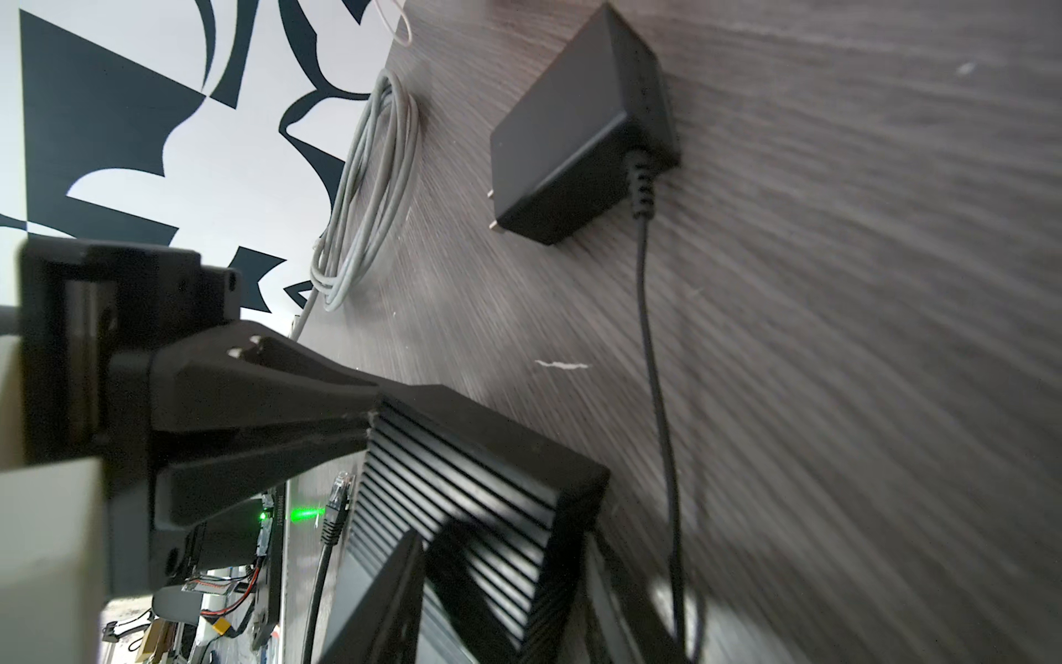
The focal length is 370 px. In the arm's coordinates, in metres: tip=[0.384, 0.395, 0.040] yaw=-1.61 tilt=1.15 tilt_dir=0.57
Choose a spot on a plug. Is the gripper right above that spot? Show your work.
Plug: at (592, 114)
Spot straight below the gripper: (504, 548)
Gap right in the picture ≈ 0.046 m
Gap up in the picture ≈ 0.093 m
Picture right, in the arm's axes = (cos(yaw), sin(yaw)) = (cos(-1.61), sin(-1.61)) = (-0.039, -0.999)
Picture up, in the arm's axes = (-sin(yaw), cos(yaw)) = (0.999, -0.039)
Move = gap right · picture right + gap up · picture up = 0.046 · (-0.039, -0.999) + 0.093 · (0.999, -0.039) = (0.091, -0.050) m
New position = tip + move = (0.384, 0.395) + (0.091, -0.050) = (0.475, 0.345) m
Length of the move = √(0.091² + (-0.050)²) = 0.104 m
Lined up (within 0.02 m)? 0.104 ≥ 0.02, so no
